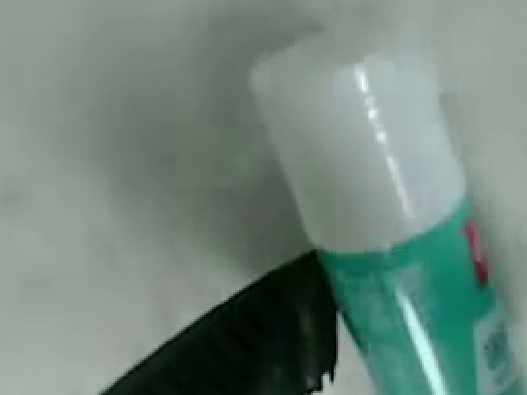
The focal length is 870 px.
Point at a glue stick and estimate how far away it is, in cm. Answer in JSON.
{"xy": [349, 102], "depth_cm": 11.9}
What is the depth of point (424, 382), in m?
0.14
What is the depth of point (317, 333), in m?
0.13
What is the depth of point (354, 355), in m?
0.15
